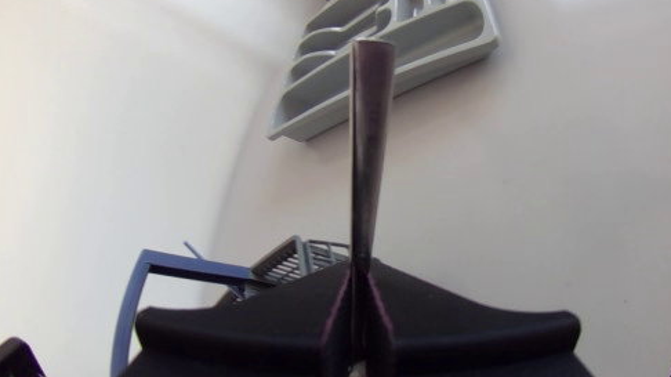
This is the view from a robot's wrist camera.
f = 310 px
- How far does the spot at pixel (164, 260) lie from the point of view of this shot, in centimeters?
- 18.9cm
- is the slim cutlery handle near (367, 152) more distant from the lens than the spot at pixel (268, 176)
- No
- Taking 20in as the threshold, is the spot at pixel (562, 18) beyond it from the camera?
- No
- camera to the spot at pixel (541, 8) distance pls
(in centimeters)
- 23.5cm
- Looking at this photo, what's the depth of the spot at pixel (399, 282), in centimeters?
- 7.4cm
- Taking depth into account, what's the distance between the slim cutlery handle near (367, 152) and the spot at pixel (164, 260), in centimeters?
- 18.4cm
